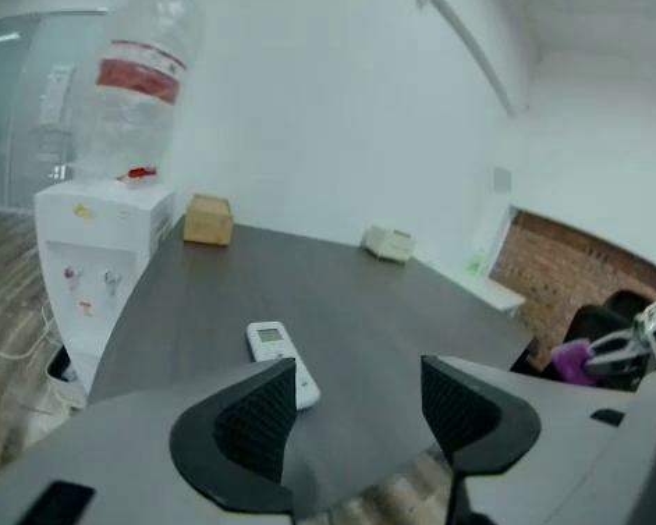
The counter located at (353, 290) is at a depth of 21 inches.
The point at (521, 249) is at a depth of 53 inches.
The remote control located at (280, 350) is at a depth of 10 inches.
